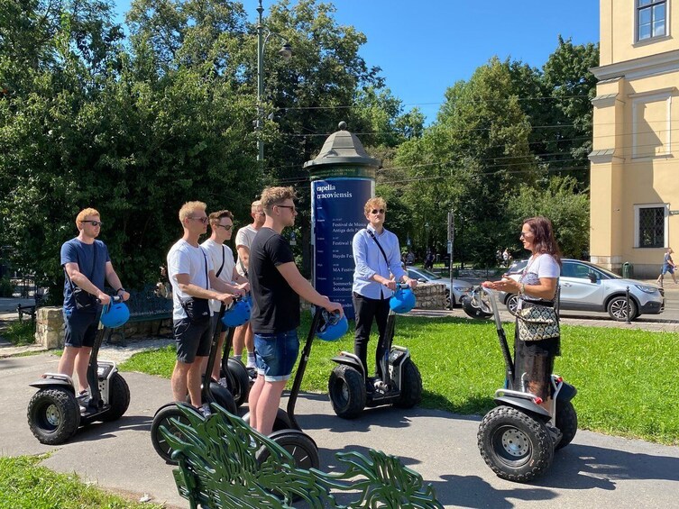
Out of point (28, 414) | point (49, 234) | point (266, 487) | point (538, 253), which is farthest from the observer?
point (49, 234)

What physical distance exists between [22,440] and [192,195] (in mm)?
6801

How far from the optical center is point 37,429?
5097mm

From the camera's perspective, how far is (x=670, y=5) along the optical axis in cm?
2747

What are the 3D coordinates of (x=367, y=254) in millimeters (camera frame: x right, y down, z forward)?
(274, 0, 5736)

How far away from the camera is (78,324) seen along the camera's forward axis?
528 centimetres

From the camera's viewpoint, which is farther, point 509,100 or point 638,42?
point 509,100

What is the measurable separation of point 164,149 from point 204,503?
9.25 metres

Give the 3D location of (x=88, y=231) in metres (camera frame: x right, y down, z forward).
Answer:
(-2.31, -0.22, 5.40)

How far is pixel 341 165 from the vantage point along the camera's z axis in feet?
36.1

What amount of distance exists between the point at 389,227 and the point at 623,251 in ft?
43.9

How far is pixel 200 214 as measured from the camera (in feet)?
15.9

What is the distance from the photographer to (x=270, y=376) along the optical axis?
3.91m

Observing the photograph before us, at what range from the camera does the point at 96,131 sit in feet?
35.0

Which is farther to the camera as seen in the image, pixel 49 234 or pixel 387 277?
pixel 49 234

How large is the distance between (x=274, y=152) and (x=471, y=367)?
21284 mm

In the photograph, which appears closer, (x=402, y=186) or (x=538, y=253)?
(x=538, y=253)

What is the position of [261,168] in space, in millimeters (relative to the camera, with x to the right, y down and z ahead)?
(-1832, -2025, 13833)

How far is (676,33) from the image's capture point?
27.4 metres

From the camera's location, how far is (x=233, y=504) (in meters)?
2.59

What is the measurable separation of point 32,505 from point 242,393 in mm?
2515

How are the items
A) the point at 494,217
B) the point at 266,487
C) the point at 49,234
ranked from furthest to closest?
the point at 494,217 > the point at 49,234 > the point at 266,487

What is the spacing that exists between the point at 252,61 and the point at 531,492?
25253mm
